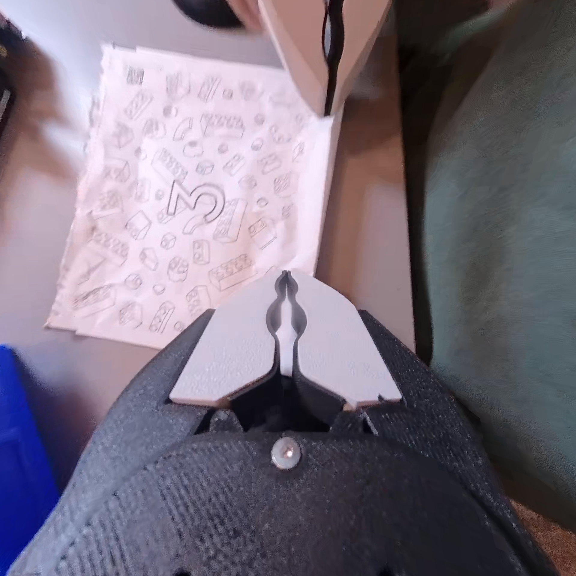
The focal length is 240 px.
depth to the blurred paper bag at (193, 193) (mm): 169
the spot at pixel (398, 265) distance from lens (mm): 163
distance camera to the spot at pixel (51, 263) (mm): 168
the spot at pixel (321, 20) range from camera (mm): 106
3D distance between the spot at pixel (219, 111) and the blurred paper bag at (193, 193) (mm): 62
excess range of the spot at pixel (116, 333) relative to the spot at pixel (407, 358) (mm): 87
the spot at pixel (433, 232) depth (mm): 151
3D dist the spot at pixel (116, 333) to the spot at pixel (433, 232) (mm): 217
